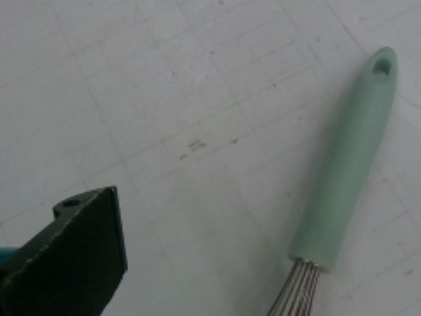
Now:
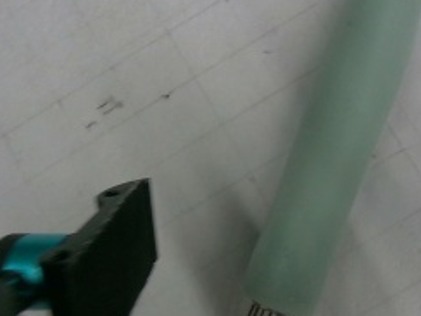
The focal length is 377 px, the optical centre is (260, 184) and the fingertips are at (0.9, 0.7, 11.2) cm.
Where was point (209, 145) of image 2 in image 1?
[262, 173]
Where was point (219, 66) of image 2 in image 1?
[270, 125]
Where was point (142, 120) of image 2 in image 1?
[218, 155]
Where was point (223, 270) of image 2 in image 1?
[266, 253]
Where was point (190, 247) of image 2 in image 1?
[246, 238]
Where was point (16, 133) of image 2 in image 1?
[131, 160]
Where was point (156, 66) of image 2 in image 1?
[228, 122]
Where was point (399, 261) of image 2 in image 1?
[385, 250]
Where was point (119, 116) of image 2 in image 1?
[203, 152]
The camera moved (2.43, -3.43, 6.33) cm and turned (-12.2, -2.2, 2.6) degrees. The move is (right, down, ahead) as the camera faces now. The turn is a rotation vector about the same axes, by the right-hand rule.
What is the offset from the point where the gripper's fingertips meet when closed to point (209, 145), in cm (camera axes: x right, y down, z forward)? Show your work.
In image 1: (262, 173)
Lens distortion: small
Without the rotation = (262, 173) rotated by (12.2, 2.2, -2.6) degrees = (274, 90)
Shift in x = 274 - 209 = 65 px
Pixels from centre = 274 - 260 = 14 px
Depth = (focal length * move right - pixels from centre * move ahead) / shift = (377 * 2.43 - 14 * 6.33) / 65 = (916.11 - 88.62) / 65 = 827.49 / 65 = 12.7 cm
Right of the camera = (x - centre x) * depth / focal length = (209 - 260) * 12.7 / 377 = -1.7 cm
Down from the camera = (y - centre y) * depth / focal length = (145 - 184) * 12.7 / 377 = -1.3 cm
Offset = (right, down, depth) - fingertips = (-1.7, -1.3, 12.7) - (0.9, 0.7, 11.2) = (-2.6, -2.0, 1.5) cm
Is that point where the fingertips would close? no
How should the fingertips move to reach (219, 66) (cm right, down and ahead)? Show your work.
In image 1: (270, 125)
Lens distortion: small
Without the rotation = (270, 125) rotated by (12.2, 2.2, -2.6) degrees = (281, 38)
Shift in x = 281 - 219 = 62 px
Pixels from centre = 281 - 260 = 21 px
Depth = (focal length * move right - pixels from centre * move ahead) / shift = (377 * 2.43 - 21 * 6.33) / 62 = (916.11 - 132.93) / 62 = 783.18 / 62 = 12.6 cm
Right of the camera = (x - centre x) * depth / focal length = (219 - 260) * 12.6 / 377 = -1.4 cm
Down from the camera = (y - centre y) * depth / focal length = (66 - 184) * 12.6 / 377 = -3.9 cm
Offset = (right, down, depth) - fingertips = (-1.4, -3.9, 12.6) - (0.9, 0.7, 11.2) = (-2.3, -4.6, 1.4) cm
Is that point where the fingertips would close? no
